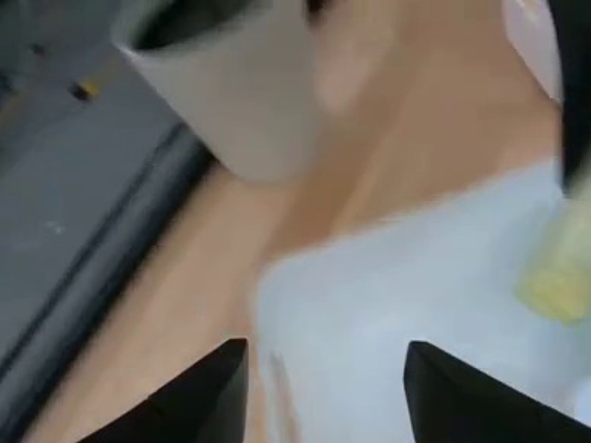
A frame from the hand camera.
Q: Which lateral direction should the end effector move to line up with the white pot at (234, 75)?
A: left
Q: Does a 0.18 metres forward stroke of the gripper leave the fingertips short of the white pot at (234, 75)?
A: yes
